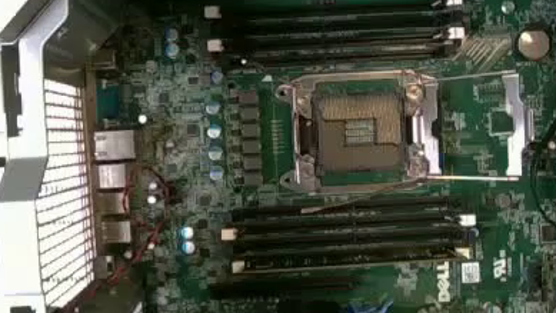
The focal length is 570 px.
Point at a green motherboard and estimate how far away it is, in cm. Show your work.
Position in the image: (219, 132)
Endpoints: (125, 205), (529, 191)
Apparent span = sqrt((529 - 125)^2 + (205 - 191)^2) = 404 px
True span: about 25.8 cm
Depth = focal length * true span / apparent span = 570 * 25.8 / 404 = 36.4 cm
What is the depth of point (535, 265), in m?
0.362
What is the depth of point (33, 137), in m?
0.223
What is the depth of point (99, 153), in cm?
33.0
